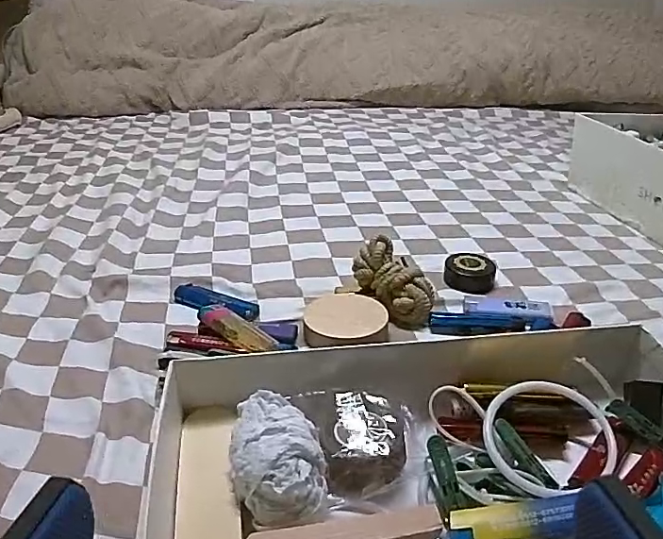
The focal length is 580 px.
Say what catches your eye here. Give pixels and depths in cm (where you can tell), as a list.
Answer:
- wooden disc (346, 320): 44.9 cm
- blue lighter (216, 299): 48.9 cm
- rope knot (392, 278)
- blue box (509, 317): 45.9 cm
- black tape roll (472, 271): 52.0 cm

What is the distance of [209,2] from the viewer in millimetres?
1231

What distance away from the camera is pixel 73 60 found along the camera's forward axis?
3.543 feet

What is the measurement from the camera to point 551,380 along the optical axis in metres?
0.356

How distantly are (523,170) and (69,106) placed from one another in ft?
2.906

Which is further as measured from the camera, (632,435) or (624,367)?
(624,367)

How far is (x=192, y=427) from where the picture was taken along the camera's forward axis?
1.053ft

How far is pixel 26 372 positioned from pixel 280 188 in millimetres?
450

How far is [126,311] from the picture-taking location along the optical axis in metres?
0.474

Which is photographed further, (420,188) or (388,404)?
(420,188)

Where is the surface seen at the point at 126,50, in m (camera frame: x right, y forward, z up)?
(-0.423, 1.099, 0.463)

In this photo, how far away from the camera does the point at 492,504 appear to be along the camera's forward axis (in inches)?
10.69

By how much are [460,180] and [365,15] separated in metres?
0.668

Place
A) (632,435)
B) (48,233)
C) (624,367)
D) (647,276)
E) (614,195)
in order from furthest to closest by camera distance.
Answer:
(614,195) > (48,233) > (647,276) > (624,367) > (632,435)

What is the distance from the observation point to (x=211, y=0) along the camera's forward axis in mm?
1239

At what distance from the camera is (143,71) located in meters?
1.108

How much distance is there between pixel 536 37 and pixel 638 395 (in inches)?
42.43

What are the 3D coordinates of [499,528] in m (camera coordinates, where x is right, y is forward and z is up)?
(0.082, 0.252, -0.124)
